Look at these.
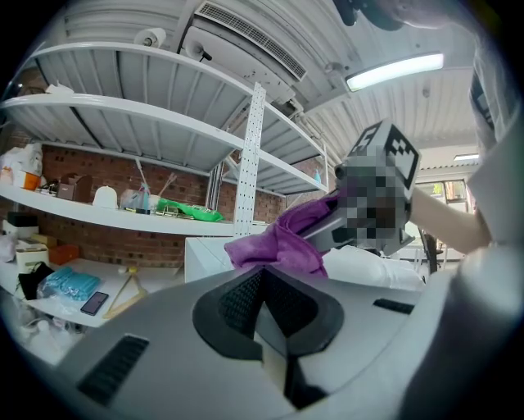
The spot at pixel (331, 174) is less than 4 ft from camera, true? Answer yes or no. No
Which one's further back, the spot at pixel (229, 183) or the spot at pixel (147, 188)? Looks like the spot at pixel (229, 183).
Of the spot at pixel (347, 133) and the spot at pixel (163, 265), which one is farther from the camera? That's the spot at pixel (347, 133).
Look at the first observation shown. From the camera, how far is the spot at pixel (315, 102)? 4.8 ft, roughly.
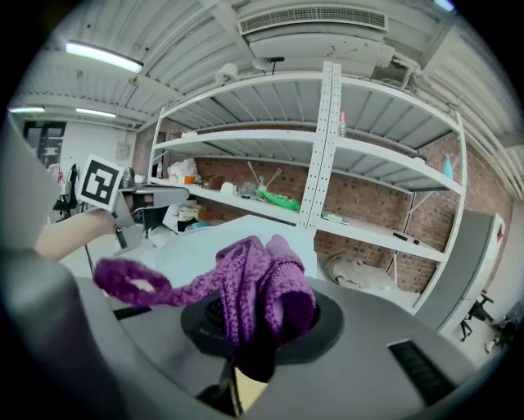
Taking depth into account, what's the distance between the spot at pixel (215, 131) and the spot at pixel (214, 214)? My estimate is 4.0 ft.
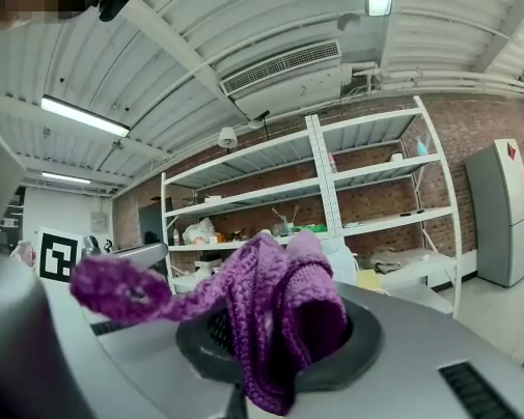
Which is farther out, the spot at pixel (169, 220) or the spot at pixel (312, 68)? Looks like the spot at pixel (169, 220).
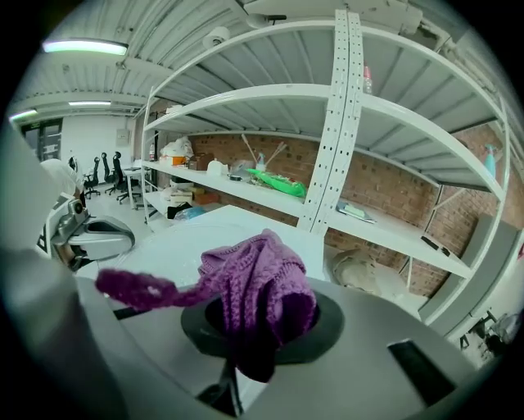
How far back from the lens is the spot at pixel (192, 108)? Estimated at 1.8 ft.
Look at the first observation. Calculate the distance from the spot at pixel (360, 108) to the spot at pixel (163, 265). It comes to 10.7 ft.
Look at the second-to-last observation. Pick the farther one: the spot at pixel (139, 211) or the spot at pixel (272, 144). It's the spot at pixel (139, 211).
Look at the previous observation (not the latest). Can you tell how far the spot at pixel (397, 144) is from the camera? 4.4 ft or so.
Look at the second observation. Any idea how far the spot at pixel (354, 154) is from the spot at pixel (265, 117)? I'd say 3.3 ft.
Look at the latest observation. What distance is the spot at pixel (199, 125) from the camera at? Roughly 3.2 ft.
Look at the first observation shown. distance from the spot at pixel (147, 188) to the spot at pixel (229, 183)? Straight line: 2.4 ft.
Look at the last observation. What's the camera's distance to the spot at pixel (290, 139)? Approximately 3.2 ft.
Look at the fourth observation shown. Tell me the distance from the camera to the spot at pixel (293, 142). It's 3.2 ft away.
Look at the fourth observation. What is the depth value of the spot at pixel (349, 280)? Looks like 1.6 ft.
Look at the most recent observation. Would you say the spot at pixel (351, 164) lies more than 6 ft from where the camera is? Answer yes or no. No
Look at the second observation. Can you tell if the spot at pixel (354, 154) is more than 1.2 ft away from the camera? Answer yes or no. Yes
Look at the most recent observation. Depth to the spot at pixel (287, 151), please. Looks like 3.3 ft.
